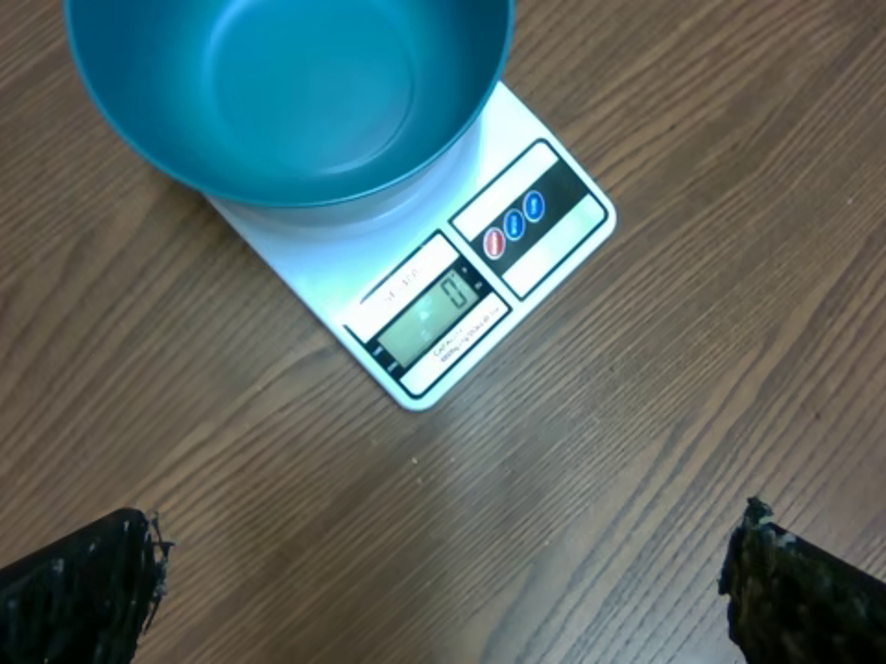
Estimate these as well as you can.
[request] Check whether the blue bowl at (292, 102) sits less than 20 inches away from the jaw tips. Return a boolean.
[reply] true
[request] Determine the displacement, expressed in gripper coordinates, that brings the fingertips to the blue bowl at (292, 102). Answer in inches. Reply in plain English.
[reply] It's 2.9 inches left, 1.8 inches up and 9.2 inches forward.
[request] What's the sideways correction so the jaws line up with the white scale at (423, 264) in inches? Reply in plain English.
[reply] 0.5 inches left, more or less.
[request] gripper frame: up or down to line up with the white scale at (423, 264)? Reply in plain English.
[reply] Move down.
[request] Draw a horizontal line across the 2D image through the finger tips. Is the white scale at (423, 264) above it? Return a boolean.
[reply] True.
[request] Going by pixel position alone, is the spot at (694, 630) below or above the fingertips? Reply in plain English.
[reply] The spot at (694, 630) appears below the fingertips in the 2D image.
